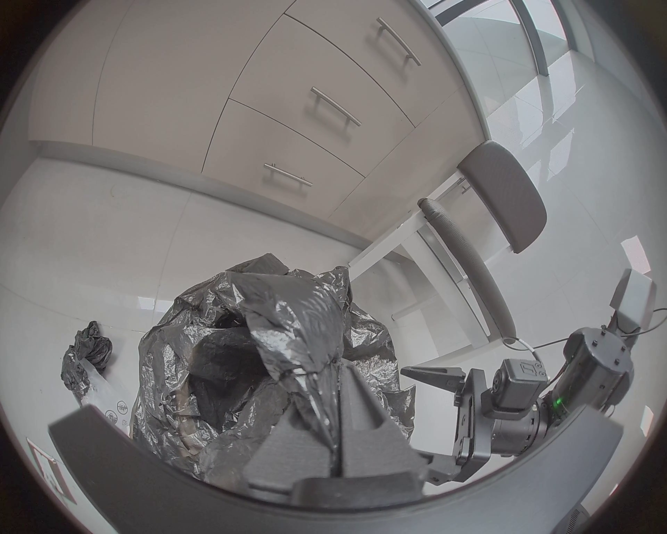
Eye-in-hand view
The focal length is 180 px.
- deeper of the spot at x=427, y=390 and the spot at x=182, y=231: The spot at x=427, y=390
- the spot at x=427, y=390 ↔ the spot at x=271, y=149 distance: 114 centimetres
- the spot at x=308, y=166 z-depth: 48 centimetres
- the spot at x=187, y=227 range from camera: 41 centimetres
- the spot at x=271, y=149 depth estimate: 41 centimetres
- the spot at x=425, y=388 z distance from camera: 70 centimetres
